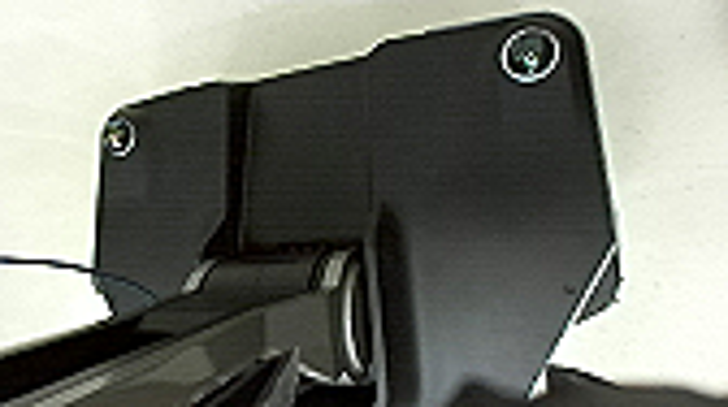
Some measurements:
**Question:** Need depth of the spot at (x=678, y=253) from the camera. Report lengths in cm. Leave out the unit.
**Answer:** 58.9

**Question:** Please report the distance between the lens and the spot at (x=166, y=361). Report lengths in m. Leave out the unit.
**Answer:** 0.176

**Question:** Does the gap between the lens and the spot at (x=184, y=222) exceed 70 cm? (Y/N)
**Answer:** N

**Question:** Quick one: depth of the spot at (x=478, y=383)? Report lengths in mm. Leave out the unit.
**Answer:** 374

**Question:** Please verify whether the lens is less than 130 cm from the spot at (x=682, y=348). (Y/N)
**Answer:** Y

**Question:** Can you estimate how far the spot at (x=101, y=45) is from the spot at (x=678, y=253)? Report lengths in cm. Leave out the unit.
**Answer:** 123.3

